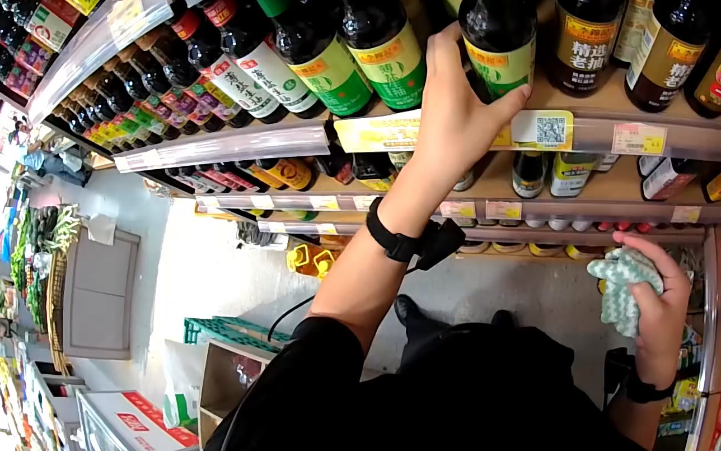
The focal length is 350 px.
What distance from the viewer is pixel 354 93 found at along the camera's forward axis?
38.8cm

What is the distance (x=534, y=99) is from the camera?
1.143ft

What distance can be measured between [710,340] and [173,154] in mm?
1482

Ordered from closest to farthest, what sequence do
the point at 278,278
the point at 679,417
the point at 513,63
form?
the point at 513,63 < the point at 679,417 < the point at 278,278

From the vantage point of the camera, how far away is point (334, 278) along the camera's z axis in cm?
41.8

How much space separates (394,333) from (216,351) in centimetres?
82.5

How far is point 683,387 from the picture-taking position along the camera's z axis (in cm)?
80.7

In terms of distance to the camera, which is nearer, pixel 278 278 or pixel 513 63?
pixel 513 63

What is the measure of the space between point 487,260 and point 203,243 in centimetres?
186.3

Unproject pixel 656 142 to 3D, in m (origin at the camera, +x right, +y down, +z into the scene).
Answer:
(0.343, -0.096, 0.286)

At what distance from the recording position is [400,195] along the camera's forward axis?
34.9 cm

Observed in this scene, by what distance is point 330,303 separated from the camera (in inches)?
16.32

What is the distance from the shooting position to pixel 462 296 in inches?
60.62

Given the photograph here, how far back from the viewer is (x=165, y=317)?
7.510ft

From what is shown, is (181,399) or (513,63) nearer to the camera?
(513,63)

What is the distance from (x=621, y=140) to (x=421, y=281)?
1349 mm

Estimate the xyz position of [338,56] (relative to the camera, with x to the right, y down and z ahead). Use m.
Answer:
(-0.029, -0.174, 0.329)

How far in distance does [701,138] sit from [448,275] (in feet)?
4.282

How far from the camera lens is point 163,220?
104.61 inches

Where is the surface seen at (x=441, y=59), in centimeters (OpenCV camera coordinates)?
(6.8, -14.8, 27.7)

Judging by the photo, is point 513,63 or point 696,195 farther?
point 696,195

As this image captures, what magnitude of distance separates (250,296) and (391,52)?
193.6 centimetres

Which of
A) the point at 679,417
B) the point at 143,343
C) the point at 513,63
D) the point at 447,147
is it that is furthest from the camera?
the point at 143,343
